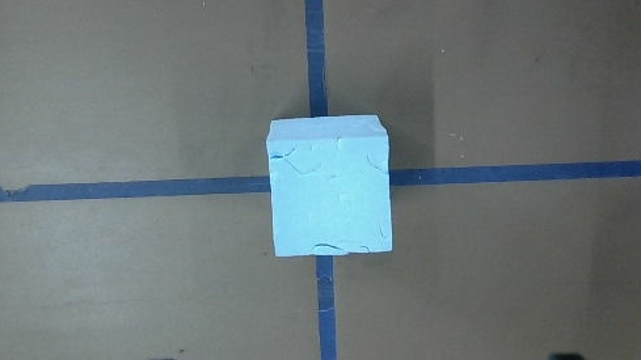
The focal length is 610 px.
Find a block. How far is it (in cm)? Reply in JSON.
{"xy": [329, 162], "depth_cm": 29.6}
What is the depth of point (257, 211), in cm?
36.5
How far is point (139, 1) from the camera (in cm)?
33.4
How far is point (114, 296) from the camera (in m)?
0.378
